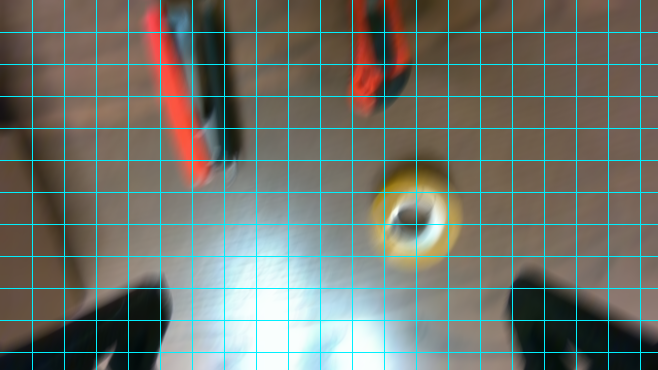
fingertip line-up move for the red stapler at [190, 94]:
3.2 in to the left, 1.5 in up.
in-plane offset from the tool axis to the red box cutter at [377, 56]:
1.2 in to the right, 2.3 in up.
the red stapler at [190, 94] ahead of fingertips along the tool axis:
5.1 in.
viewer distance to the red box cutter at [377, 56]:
7.7 in.
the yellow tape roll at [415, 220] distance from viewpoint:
8.8 in.
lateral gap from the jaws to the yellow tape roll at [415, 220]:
2.3 in to the right.
